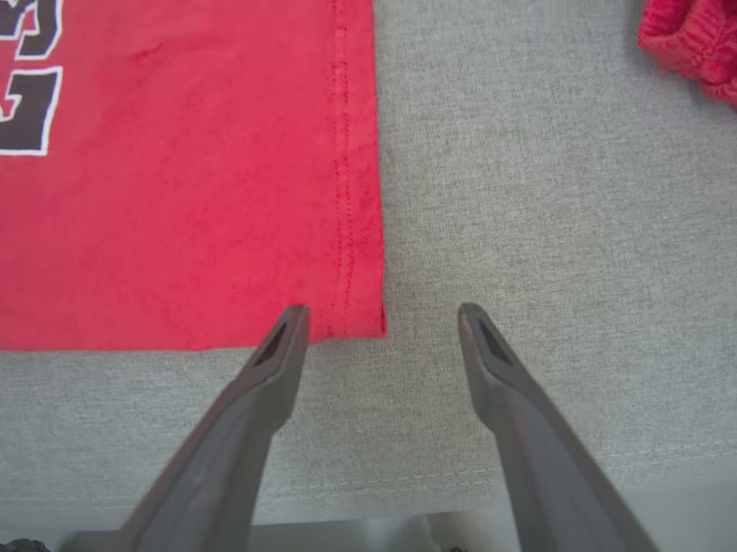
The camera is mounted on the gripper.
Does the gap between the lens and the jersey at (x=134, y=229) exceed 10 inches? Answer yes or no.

no

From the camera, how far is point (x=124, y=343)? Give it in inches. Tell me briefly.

Estimated at 6.2 inches.

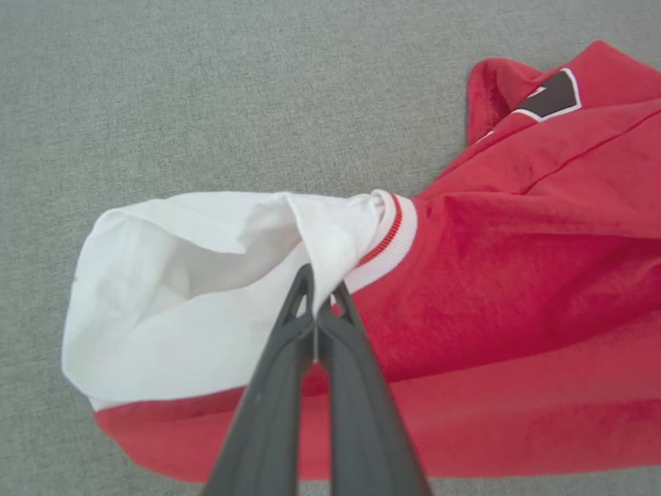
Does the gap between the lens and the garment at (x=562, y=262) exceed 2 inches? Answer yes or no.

yes

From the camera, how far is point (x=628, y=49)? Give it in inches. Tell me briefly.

Estimated at 9.1 inches.

